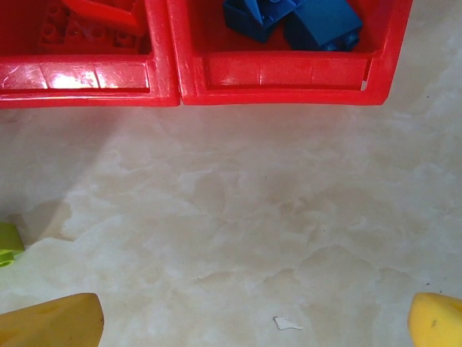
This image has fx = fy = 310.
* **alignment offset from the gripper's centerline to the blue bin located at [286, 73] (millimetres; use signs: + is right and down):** (18, -56)
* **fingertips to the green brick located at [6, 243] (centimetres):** 16.8
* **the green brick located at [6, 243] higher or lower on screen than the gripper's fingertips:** higher
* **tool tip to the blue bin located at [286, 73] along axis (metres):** 0.116
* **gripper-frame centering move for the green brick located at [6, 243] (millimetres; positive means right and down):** (-144, 33)
